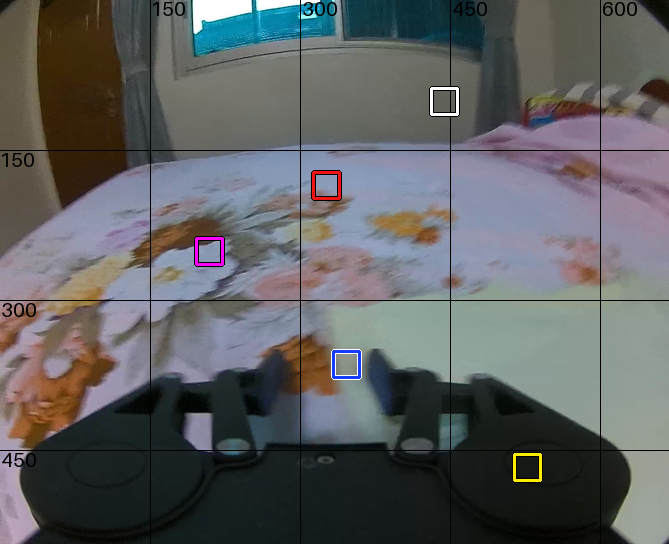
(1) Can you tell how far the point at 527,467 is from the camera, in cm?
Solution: Roughly 4.6 centimetres from the viewpoint.
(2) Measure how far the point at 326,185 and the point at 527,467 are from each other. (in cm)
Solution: Around 45.0 centimetres, point to point.
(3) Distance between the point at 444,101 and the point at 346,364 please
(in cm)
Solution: 160.0 centimetres
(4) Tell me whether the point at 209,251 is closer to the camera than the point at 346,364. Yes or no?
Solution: No.
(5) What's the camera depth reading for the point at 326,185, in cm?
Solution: 45.2 centimetres.
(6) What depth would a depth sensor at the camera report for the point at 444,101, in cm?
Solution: The camera is 129.1 centimetres from the point at 444,101.
